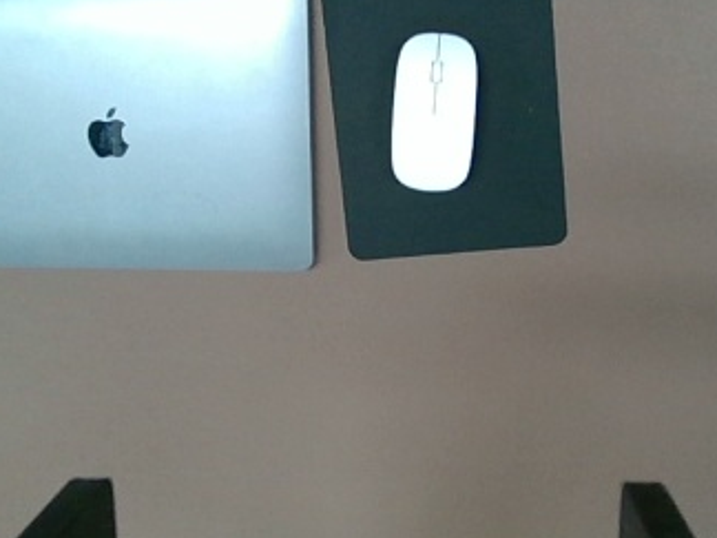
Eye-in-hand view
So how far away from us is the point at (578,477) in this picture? 68.0 cm from the camera.
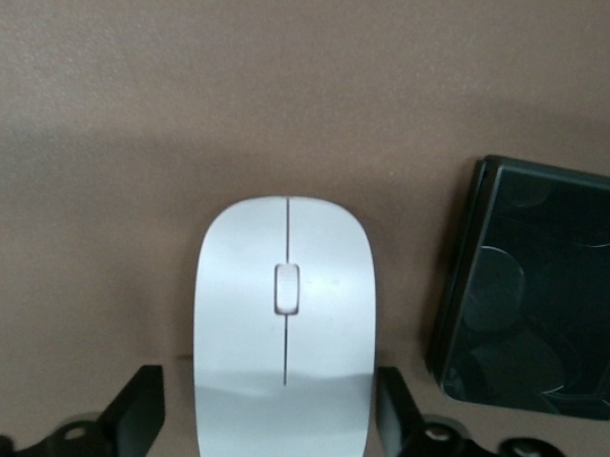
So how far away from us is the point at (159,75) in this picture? 13.7 cm from the camera.
